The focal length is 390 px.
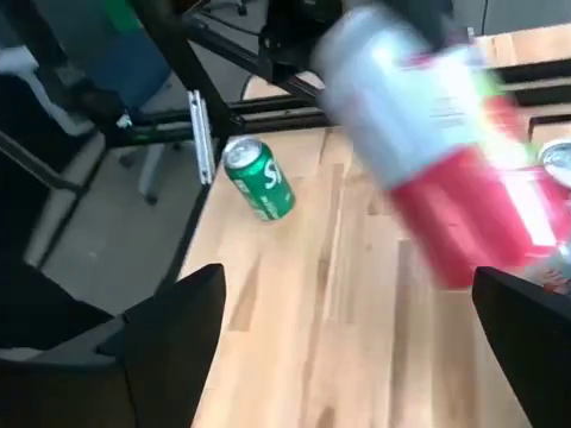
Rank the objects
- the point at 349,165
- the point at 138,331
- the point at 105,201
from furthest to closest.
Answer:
the point at 105,201 > the point at 349,165 > the point at 138,331

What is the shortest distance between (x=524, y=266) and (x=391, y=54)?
0.329ft

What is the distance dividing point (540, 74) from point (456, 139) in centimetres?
53.4

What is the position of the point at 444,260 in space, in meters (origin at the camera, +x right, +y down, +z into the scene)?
(0.067, 0.020, 0.156)

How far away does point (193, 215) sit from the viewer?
646 millimetres

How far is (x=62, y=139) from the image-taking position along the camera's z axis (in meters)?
2.318

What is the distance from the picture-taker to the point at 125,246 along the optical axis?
1.922 metres

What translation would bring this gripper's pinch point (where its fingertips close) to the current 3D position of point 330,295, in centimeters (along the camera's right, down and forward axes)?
(3.6, 8.4, 37.6)

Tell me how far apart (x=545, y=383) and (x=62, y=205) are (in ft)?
8.420

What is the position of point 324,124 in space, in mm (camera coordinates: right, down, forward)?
(67, -153, 655)

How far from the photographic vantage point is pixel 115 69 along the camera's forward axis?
1.740 meters

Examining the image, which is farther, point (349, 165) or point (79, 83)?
point (79, 83)

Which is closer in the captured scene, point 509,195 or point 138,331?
point 138,331

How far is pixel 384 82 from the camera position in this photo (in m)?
0.156

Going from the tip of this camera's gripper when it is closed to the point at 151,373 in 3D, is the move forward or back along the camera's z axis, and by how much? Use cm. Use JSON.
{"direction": "back", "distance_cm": 3.8}

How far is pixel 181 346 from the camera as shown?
80mm

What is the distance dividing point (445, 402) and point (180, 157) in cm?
198.8

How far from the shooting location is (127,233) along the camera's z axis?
196.9cm

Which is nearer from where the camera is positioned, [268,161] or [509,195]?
[509,195]

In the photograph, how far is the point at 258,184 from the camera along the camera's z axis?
50.9 centimetres

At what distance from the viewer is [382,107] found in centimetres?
15.9

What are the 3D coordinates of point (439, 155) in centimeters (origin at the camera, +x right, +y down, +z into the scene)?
(6.1, -2.3, 14.8)

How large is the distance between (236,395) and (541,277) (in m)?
0.352

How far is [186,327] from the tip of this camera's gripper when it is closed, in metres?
0.049

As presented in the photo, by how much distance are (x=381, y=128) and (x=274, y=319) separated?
0.378m

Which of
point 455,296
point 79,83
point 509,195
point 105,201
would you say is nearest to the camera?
point 509,195

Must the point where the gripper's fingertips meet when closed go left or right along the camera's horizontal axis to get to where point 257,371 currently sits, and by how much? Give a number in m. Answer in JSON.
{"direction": "left", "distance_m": 0.054}
